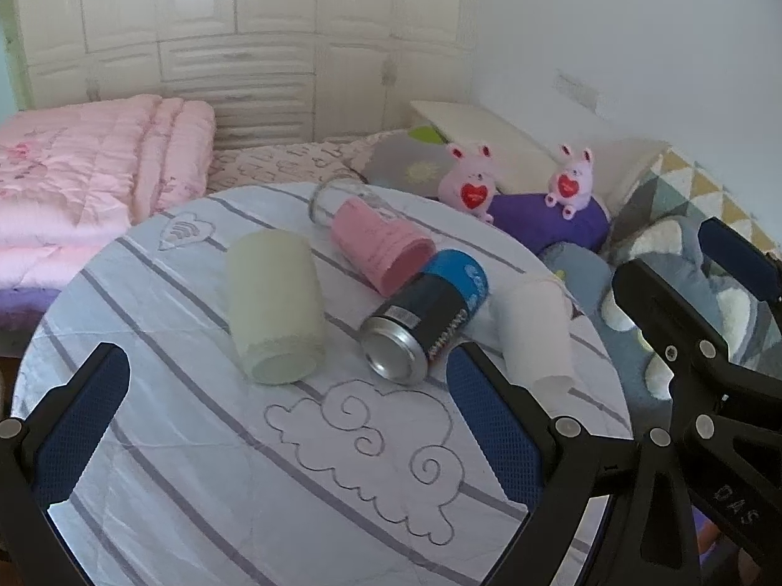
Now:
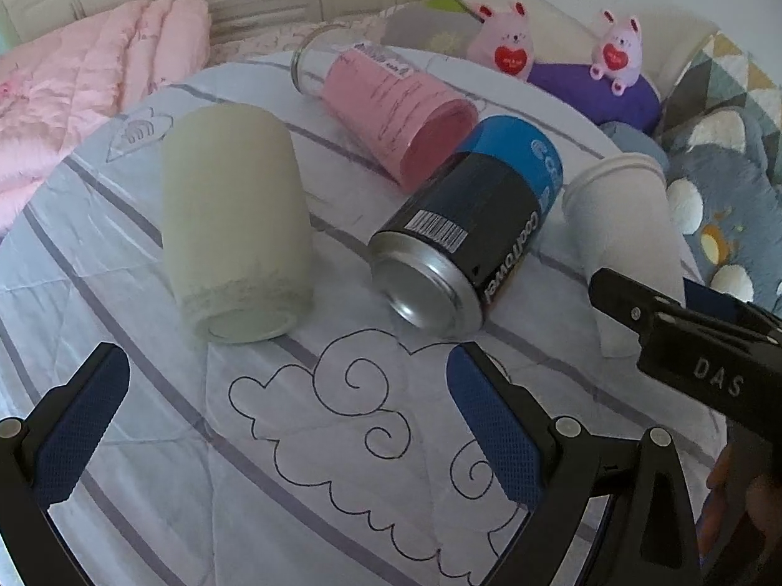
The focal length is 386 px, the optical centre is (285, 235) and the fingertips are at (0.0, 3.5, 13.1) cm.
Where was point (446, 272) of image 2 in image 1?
[408, 340]
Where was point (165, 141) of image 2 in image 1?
[209, 244]
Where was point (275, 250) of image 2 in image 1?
[308, 323]
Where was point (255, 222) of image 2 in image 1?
[297, 304]
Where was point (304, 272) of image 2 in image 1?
[323, 338]
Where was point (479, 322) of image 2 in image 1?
[425, 375]
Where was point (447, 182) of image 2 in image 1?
[410, 290]
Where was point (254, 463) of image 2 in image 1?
[283, 457]
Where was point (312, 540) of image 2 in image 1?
[322, 507]
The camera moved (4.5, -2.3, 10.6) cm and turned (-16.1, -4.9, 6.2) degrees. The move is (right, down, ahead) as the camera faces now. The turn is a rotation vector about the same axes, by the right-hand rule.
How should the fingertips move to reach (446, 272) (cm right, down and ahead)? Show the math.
Match in image 1: (408, 340)
Lens distortion: too large to triangulate
Depth ≈ 13.5 cm
Right of the camera ≈ 6.1 cm
Down from the camera ≈ 1.4 cm
Offset = (right, down, depth) - fingertips = (6.1, 1.4, 13.5) - (0.0, 3.5, 13.1) = (6.1, -2.1, 0.4) cm
Between the fingers? no
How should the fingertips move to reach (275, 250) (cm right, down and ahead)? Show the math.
Match in image 1: (308, 323)
Lens distortion: small
With the camera's turn undone = (308, 323) rotated by (16.1, 4.9, -6.2) degrees = (344, 209)
Disparity in x = 344 - 275 = 69 px
Pixels from centre = 344 - 285 = 59 px
Depth = (focal length * move right - pixels from centre * move ahead) / disparity = (386 * 4.5 - 59 * 10.6) / 69 = (1737 - 625.4) / 69 = 1111.6 / 69 = 16.1 cm
Right of the camera = (x - centre x) * depth / focal length = (275 - 285) * 16.1 / 386 = -0.4 cm
Down from the camera = (y - centre y) * depth / focal length = (250 - 235) * 16.1 / 386 = 0.6 cm
Offset = (right, down, depth) - fingertips = (-0.4, 0.6, 16.1) - (0.0, 3.5, 13.1) = (-0.4, -2.9, 3.0) cm
Between the fingers? no
